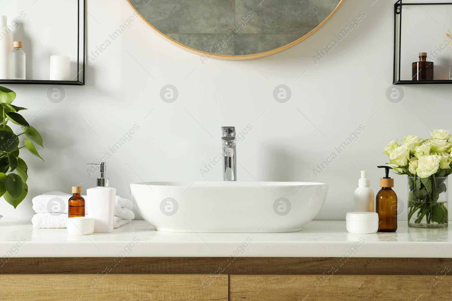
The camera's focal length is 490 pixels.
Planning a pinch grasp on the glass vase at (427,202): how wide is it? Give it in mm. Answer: Approx. 117 millimeters
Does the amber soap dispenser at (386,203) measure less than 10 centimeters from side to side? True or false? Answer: True
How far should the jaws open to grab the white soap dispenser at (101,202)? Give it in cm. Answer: Approx. 7.6 centimeters
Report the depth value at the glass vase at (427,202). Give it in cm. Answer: Approx. 144.7 centimeters
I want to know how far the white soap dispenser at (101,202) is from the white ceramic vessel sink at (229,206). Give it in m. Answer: Approx. 0.362 meters
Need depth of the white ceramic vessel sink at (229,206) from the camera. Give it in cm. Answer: Approx. 130.2 centimeters
